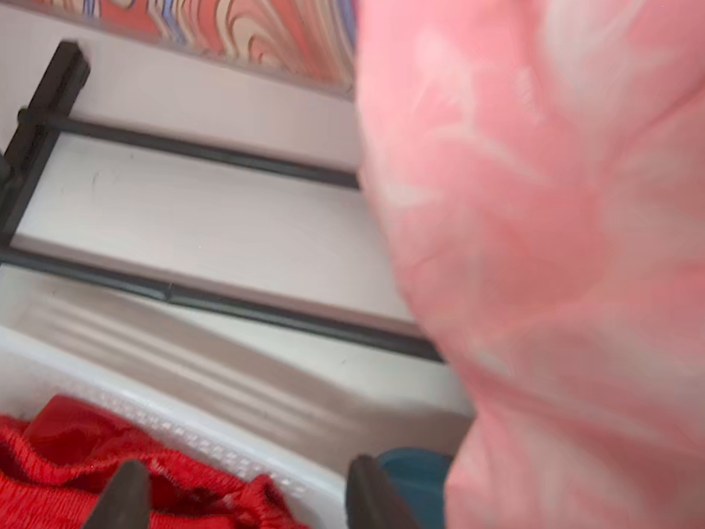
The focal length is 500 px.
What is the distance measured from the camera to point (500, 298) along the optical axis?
0.230 m

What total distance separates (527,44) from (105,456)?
14.19 inches

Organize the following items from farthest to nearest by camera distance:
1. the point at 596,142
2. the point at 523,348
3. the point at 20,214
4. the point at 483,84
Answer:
the point at 20,214 → the point at 483,84 → the point at 596,142 → the point at 523,348

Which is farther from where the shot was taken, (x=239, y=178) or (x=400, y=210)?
(x=239, y=178)

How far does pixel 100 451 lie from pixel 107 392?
0.038 meters

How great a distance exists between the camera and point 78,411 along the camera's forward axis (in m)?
0.376

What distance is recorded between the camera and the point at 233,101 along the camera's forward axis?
608 millimetres

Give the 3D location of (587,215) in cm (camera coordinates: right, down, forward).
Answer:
(9.2, -2.0, 22.8)

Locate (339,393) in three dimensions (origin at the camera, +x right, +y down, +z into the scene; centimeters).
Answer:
(-1.8, 11.1, 49.7)

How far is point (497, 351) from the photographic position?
221 mm

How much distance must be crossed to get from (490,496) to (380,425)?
0.555 feet

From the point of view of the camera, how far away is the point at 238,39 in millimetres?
641

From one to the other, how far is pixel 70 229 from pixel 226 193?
6.97 inches

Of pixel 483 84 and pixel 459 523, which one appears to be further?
pixel 459 523

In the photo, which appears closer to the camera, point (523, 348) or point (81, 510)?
point (523, 348)

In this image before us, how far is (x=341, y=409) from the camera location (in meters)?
0.492

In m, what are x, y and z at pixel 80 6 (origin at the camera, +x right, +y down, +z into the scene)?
(-0.390, -0.347, 0.627)

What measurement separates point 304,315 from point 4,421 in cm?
28.1

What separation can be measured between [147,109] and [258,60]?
173mm

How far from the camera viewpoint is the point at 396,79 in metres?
0.262

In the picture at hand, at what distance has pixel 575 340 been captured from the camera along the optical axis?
0.189 meters

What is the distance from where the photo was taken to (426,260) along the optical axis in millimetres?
271

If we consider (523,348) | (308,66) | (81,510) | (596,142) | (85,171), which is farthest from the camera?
(308,66)
